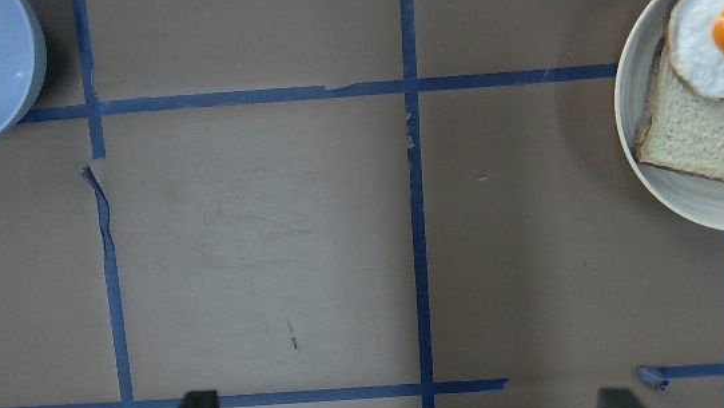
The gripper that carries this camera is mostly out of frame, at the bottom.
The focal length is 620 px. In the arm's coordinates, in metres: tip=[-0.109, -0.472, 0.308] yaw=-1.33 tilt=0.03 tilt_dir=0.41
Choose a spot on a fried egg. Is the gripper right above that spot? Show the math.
Fried egg: pixel (723, 20)
Spot straight below the gripper: (376, 222)
Gap right in the image ≈ 0.238 m
Gap up in the image ≈ 0.141 m
Image right, in the arm's axes = (cos(yaw), sin(yaw)) = (cos(-1.33), sin(-1.33)) = (0.238, -0.971)
Image up, in the arm's axes = (-sin(yaw), cos(yaw)) = (0.971, 0.238)
Move = gap right * image right + gap up * image up = 0.238 * (0.238, -0.971) + 0.141 * (0.971, 0.238) = (0.194, -0.198) m
Target = tip + move = (-0.109, -0.472) + (0.194, -0.198) = (0.085, -0.670) m
Distance to move = sqrt(0.194^2 + (-0.198)^2) = 0.277 m
Lined up (within 0.02 m)? 0.277 >= 0.02, so no
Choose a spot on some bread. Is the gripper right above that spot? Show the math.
Bread: pixel (693, 134)
Spot straight below the gripper: (376, 222)
Gap right in the image ≈ 0.226 m
Gap up in the image ≈ 0.064 m
Image right, in the arm's axes = (cos(yaw), sin(yaw)) = (cos(-1.33), sin(-1.33)) = (0.238, -0.971)
Image up, in the arm's axes = (-sin(yaw), cos(yaw)) = (0.971, 0.238)
Move = gap right * image right + gap up * image up = 0.226 * (0.238, -0.971) + 0.064 * (0.971, 0.238) = (0.116, -0.204) m
Target = tip + move = (-0.109, -0.472) + (0.116, -0.204) = (0.007, -0.676) m
Distance to move = sqrt(0.116^2 + (-0.204)^2) = 0.235 m
Lined up (within 0.02 m)? 0.235 >= 0.02, so no
